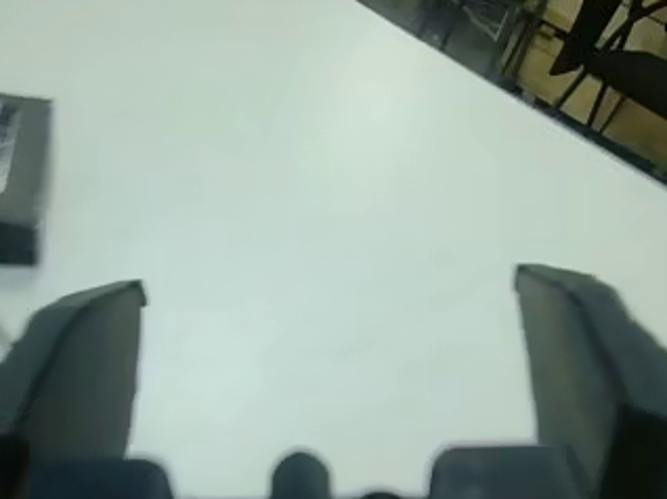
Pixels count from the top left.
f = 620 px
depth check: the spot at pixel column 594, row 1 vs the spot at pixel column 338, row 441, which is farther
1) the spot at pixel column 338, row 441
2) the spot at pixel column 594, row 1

2

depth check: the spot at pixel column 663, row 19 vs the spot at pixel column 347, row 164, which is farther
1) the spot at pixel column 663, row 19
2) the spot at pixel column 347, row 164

1

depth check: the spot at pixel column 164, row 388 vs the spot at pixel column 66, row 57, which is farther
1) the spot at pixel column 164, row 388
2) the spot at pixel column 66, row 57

2

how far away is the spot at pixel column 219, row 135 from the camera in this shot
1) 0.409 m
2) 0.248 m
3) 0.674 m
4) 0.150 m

1

